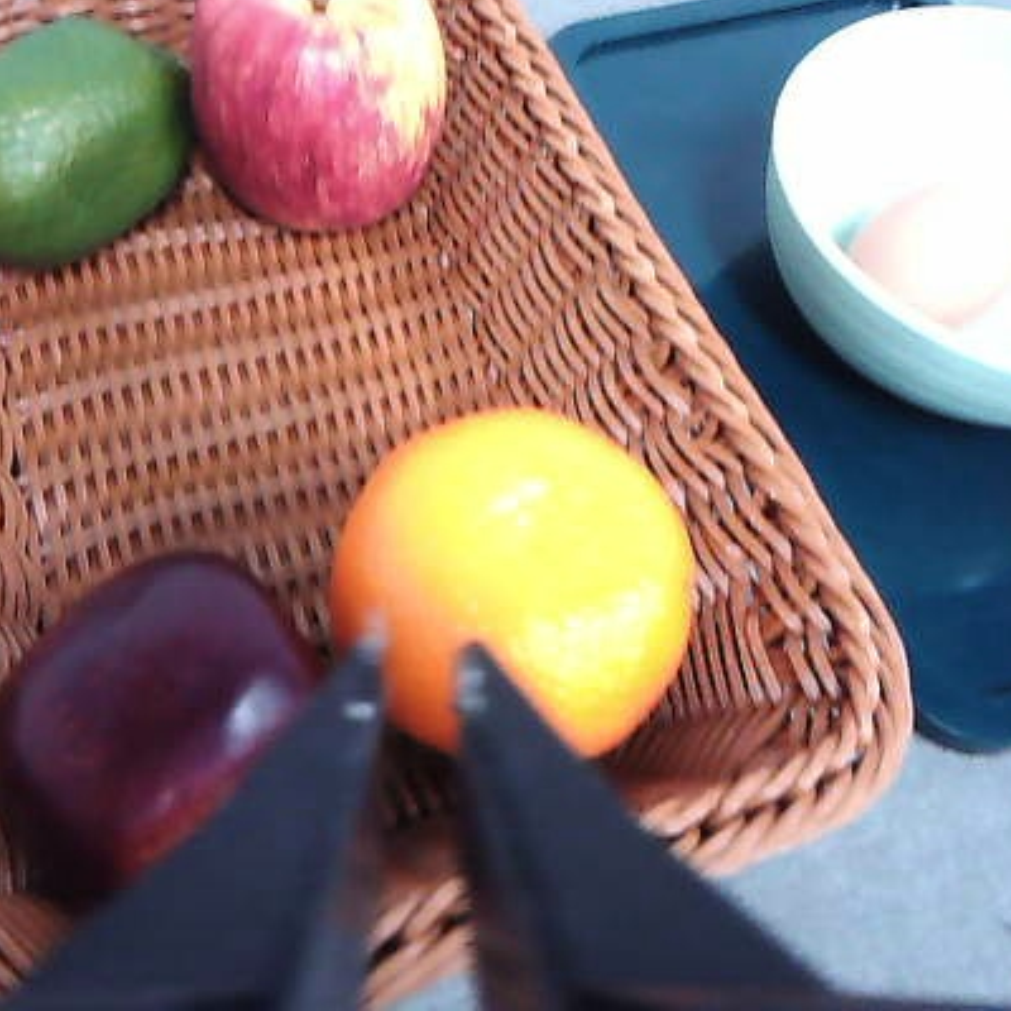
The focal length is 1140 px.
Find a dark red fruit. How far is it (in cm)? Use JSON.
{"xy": [140, 708], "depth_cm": 20.3}
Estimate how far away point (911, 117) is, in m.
0.364
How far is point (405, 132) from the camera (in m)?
0.307
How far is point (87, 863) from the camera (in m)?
0.200
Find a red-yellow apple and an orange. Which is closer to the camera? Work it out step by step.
Red-yellow apple: at (314, 44), depth ≈ 28.9 cm
Orange: at (511, 532), depth ≈ 22.7 cm
Compare the depths: 22.7 < 28.9
Closer to the camera: orange
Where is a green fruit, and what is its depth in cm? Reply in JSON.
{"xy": [51, 145], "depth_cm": 29.0}
